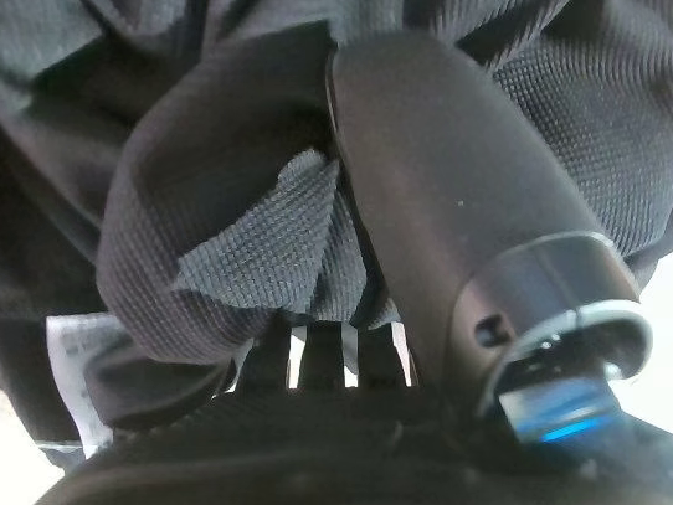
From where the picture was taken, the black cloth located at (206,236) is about 7.6cm away.
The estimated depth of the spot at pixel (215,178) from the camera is 7.5cm.
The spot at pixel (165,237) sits 7.6cm from the camera.
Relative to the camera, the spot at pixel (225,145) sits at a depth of 7.5cm.
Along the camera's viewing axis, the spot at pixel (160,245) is 7.6cm out.
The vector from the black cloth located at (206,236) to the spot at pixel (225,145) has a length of 1.8cm.
